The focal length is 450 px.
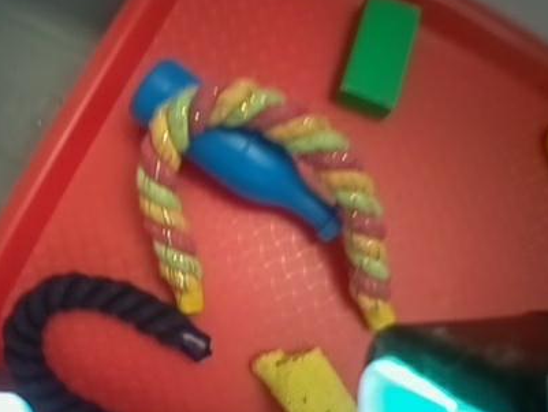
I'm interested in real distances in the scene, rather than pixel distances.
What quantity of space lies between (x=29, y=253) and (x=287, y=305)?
124mm

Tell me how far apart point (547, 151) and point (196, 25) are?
0.194 metres

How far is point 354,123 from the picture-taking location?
9.21 inches

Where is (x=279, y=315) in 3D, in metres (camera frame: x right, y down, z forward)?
(0.003, 0.050, 0.209)

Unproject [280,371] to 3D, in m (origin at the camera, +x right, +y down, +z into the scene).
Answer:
(0.004, 0.072, 0.194)

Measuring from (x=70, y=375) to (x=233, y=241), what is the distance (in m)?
0.097

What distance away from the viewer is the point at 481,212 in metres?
0.236

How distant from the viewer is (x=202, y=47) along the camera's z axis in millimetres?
229

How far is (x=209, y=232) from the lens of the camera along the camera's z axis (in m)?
0.211

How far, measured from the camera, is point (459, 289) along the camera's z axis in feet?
0.742

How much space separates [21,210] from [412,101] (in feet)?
0.647

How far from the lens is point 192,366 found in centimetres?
19.9

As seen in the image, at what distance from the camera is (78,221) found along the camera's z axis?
0.667ft

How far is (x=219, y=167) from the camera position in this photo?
194 millimetres

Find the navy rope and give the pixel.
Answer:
(26, 348)
